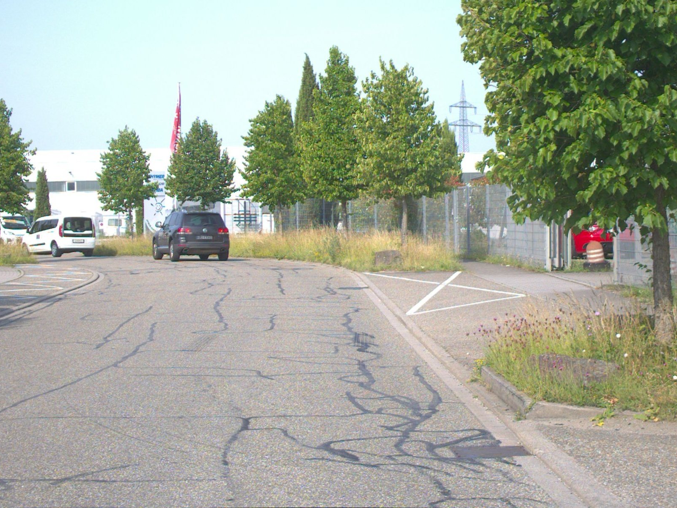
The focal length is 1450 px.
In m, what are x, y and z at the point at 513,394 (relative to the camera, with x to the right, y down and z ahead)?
(1.45, 1.15, 11.99)

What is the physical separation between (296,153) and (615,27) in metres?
42.2

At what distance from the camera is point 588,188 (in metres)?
12.3

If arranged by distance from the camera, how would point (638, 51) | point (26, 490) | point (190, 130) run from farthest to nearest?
point (190, 130)
point (638, 51)
point (26, 490)

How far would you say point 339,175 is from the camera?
44.6 meters

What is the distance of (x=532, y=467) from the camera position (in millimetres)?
9291

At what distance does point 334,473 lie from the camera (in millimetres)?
9045

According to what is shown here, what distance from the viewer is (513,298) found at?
80.0ft

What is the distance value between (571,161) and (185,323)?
10.8 metres

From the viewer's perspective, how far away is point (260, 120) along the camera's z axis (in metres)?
53.8

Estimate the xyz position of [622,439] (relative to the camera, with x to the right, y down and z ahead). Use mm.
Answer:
(1946, 1262, 9980)

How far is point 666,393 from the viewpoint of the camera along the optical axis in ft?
35.2

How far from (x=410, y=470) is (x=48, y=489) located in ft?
7.40

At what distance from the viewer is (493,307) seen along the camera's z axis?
2288cm

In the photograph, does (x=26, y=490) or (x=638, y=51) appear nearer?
(x=26, y=490)

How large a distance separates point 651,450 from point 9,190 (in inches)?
1747

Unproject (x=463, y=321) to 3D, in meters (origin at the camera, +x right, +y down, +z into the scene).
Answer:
(1.79, 0.97, 20.86)

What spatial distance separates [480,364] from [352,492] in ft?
22.8

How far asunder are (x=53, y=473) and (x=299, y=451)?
5.82ft

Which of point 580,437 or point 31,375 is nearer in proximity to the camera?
point 580,437

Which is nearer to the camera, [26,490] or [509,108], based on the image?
[26,490]

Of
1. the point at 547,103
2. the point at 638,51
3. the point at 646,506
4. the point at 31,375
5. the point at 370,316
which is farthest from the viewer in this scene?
the point at 370,316

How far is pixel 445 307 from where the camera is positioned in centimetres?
2368
